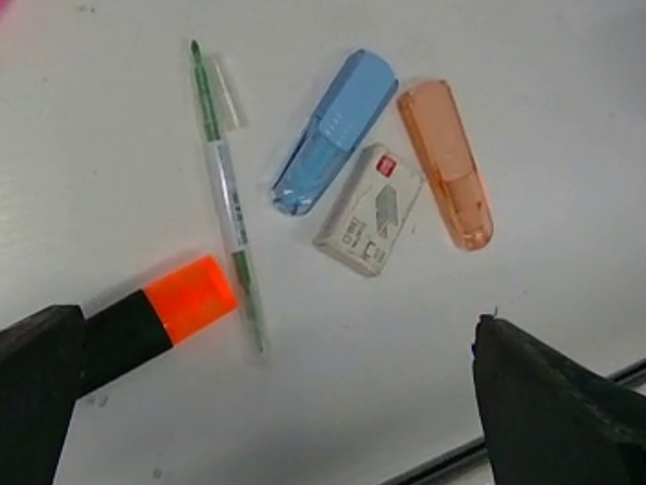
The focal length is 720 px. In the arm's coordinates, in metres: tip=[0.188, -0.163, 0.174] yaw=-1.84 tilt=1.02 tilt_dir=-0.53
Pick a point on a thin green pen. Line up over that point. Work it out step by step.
Thin green pen: at (226, 199)
Spot straight below the gripper: (143, 319)
Gap right in the picture ≈ 0.038 m
Gap up in the picture ≈ 0.052 m
Picture right, in the arm's axes = (cos(yaw), sin(yaw)) = (cos(-1.84), sin(-1.84)) = (-0.266, -0.964)
Picture up, in the arm's axes = (-sin(yaw), cos(yaw)) = (0.964, -0.266)
Move = gap right * picture right + gap up * picture up = 0.038 * (-0.266, -0.964) + 0.052 * (0.964, -0.266) = (0.040, -0.050) m
Goal = tip + move = (0.188, -0.163) + (0.040, -0.050) = (0.228, -0.213) m
Distance to move = sqrt(0.040^2 + (-0.050)^2) = 0.064 m
Lined up to begin with (within 0.02 m)? 0.064 >= 0.02, so no
